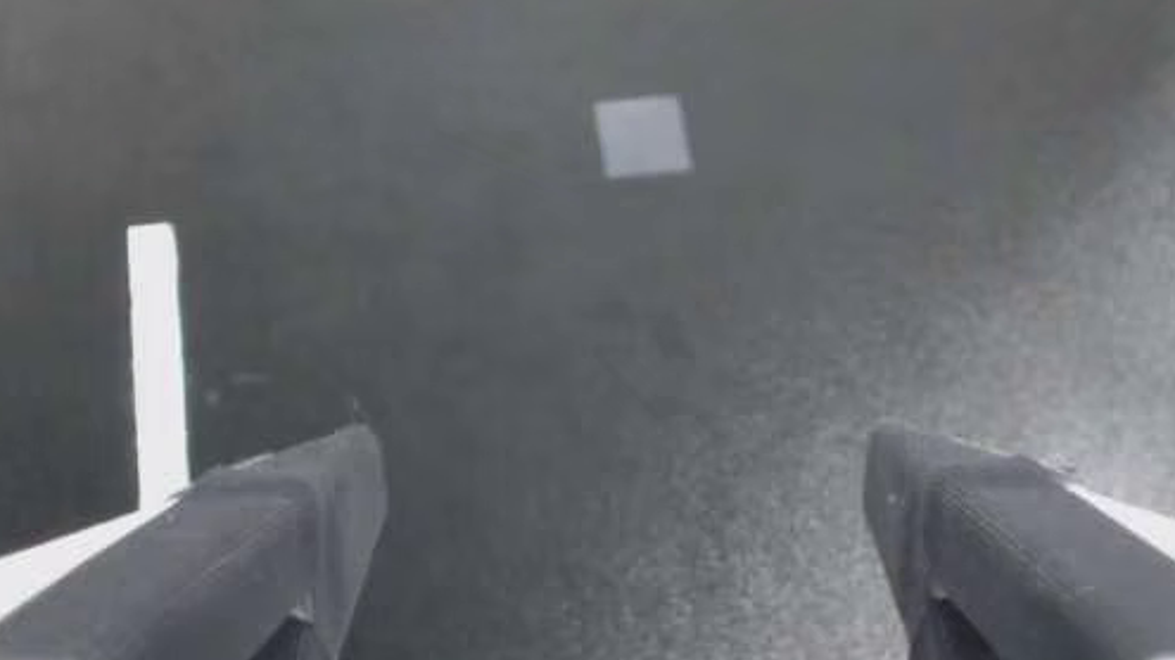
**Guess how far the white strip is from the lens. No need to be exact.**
12 inches

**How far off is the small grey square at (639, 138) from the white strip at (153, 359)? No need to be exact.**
4 inches

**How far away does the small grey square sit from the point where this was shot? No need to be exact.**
13 inches

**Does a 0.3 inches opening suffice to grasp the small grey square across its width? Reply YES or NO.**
NO

